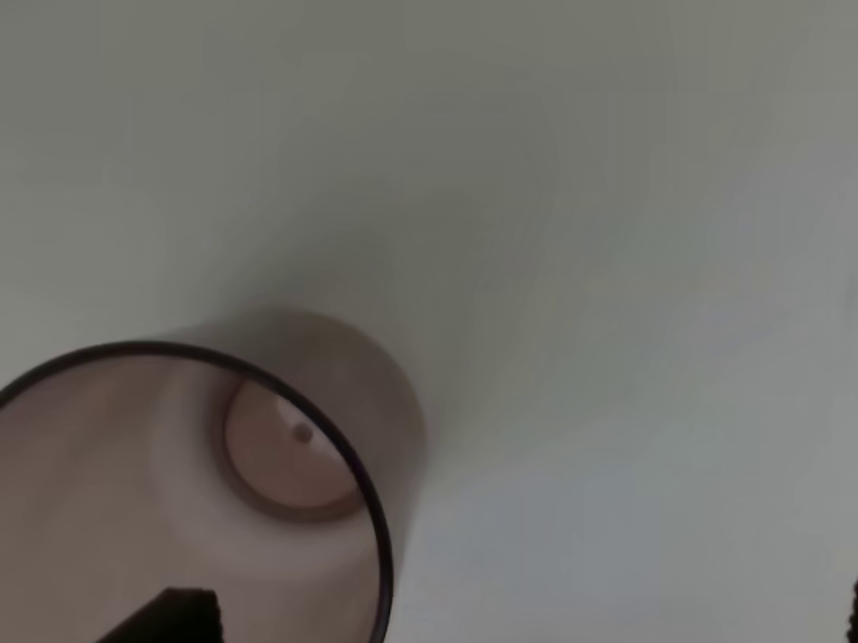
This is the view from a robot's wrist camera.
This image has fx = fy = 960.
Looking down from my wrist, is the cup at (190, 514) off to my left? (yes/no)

yes

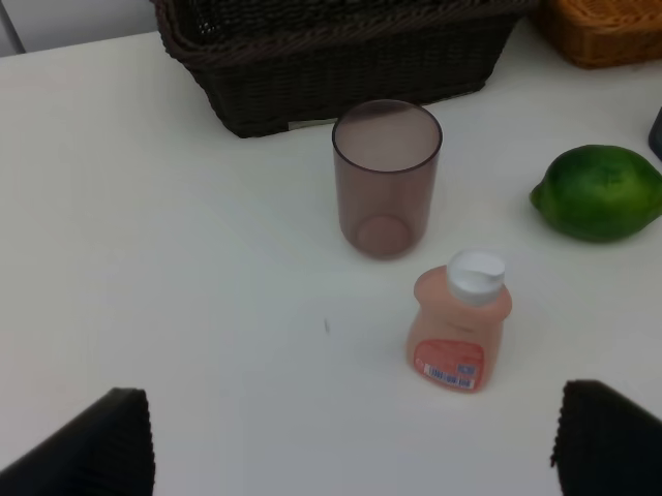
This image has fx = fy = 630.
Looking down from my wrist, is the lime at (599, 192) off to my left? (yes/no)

no

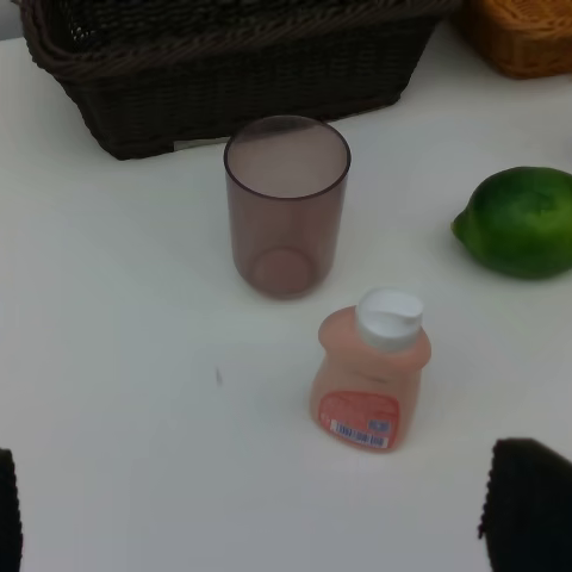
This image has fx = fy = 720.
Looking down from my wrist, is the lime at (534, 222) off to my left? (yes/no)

no

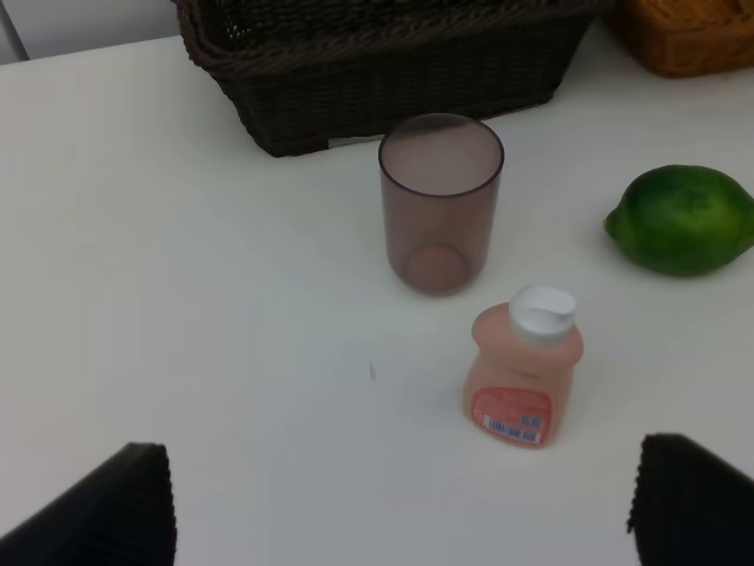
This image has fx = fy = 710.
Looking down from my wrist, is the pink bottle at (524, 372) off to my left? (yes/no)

no

